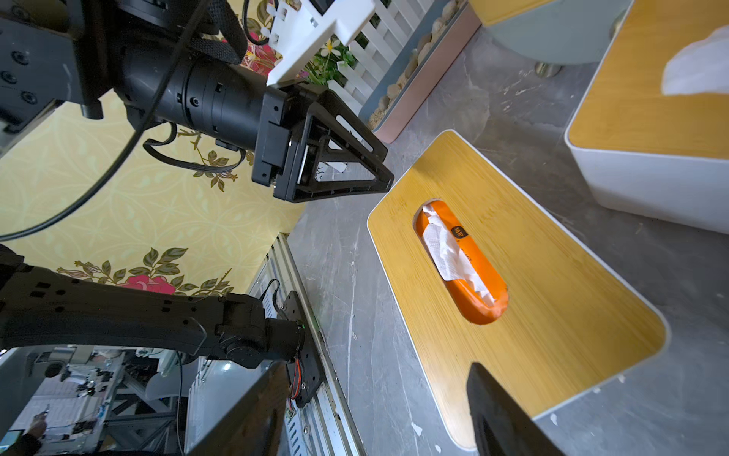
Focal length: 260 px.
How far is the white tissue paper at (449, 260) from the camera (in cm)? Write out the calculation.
Real size ≈ 2.4 cm
Endpoints: (437, 269), (464, 252)
Size in pixels = √((464 - 437)² + (269 - 252)²) = 32 px
Depth = focal length · real size / size in pixels = 260 · 2.4 / 32 = 19.5 cm
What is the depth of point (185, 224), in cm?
58.7
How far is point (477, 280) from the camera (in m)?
0.183
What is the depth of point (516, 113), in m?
0.313
